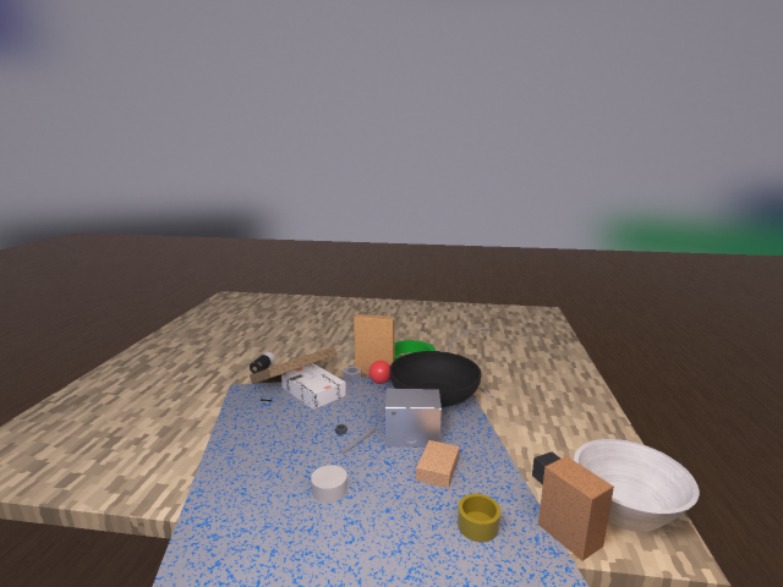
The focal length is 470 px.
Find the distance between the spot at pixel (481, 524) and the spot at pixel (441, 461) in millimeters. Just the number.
116
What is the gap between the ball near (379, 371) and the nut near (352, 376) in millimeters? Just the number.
16
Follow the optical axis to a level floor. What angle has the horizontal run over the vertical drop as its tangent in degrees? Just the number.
73
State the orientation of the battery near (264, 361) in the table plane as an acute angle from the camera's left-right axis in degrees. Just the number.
73
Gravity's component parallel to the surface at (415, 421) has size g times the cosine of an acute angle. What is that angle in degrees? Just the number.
0
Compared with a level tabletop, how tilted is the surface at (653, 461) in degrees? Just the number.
64
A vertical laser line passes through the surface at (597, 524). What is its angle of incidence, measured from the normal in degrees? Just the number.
90
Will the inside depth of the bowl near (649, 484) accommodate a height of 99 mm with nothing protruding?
no
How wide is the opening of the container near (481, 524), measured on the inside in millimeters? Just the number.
38
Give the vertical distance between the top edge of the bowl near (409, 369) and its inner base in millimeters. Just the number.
46
